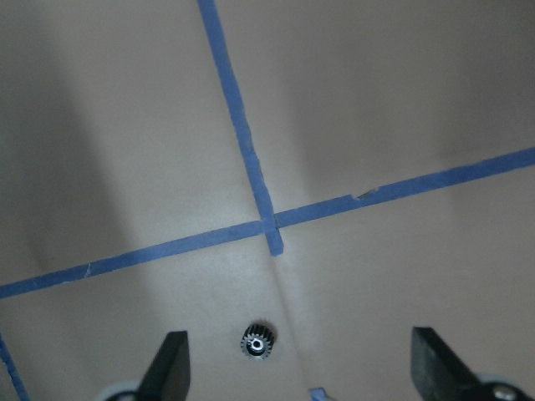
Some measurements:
Along the tool axis, the small black bearing gear sits beyond the tool tip by 98 millimetres.
The lateral correction needed for the small black bearing gear is to the left.
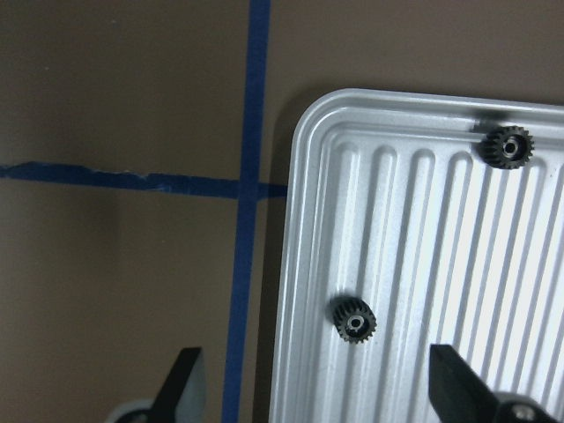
Along the tool axis, the small black bearing gear near (508, 147) sits beyond the tool tip by 57 millimetres.
The lateral correction needed for the small black bearing gear near (508, 147) is to the right.
